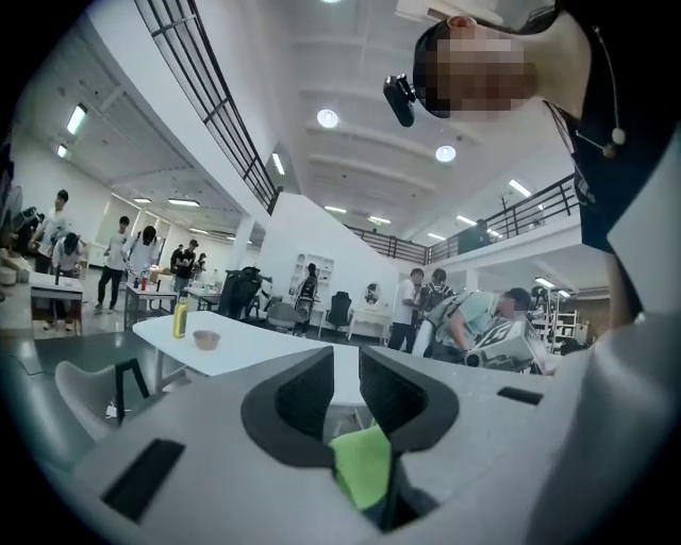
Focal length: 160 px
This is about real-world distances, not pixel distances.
The vector from point x=405, y=198 to point x=279, y=319 has a length of 5.90 m.
Between point x=381, y=271 and point x=287, y=179, the distance is 4.19 m.
In this photo, of point x=279, y=319 and point x=381, y=271, the more distant one is point x=381, y=271.
The camera's distance to point x=287, y=179 comes out to 4.73 m.
From where the picture was taken, point x=405, y=198 is about 5.60 m away.
The distance from point x=331, y=120 to point x=344, y=213 is 3.13 m.
